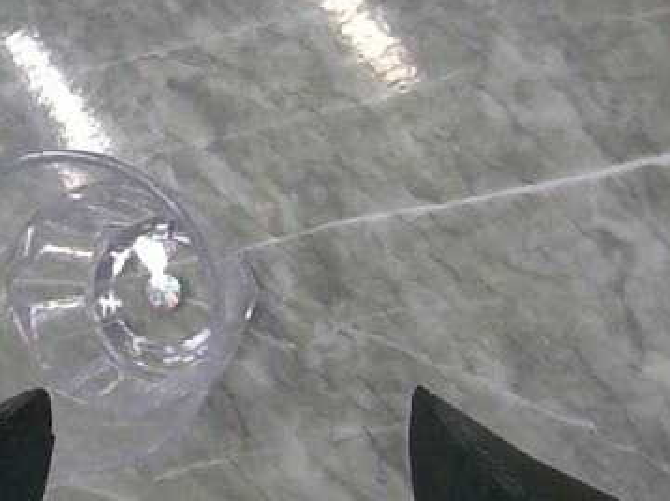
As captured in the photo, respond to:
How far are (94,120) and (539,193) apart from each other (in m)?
0.16

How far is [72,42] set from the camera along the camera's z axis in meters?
0.27

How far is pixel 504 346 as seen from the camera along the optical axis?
0.26 metres

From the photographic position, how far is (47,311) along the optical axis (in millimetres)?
273

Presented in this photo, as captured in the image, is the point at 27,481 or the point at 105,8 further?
the point at 105,8

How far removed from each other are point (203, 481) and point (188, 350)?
50 mm

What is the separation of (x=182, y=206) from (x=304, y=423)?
91 millimetres

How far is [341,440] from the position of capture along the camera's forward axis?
0.26 meters

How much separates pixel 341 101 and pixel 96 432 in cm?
15.4

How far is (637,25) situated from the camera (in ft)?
0.83

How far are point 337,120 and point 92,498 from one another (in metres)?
0.17

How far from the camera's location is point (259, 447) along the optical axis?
266 mm

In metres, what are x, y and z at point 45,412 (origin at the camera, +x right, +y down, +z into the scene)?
(-0.057, 0.032, 0.138)

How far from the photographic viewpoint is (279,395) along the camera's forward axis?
26.5 centimetres

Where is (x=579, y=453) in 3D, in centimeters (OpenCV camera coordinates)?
(8.3, 7.0, 25.6)

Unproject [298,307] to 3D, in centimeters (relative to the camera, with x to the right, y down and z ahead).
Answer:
(-1.3, 2.1, 26.4)

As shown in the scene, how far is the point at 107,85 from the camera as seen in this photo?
0.27 metres

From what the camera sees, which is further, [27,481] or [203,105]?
[203,105]

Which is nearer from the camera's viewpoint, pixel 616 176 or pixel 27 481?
pixel 27 481

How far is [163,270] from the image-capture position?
26.8 cm

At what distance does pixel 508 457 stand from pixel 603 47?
185 mm
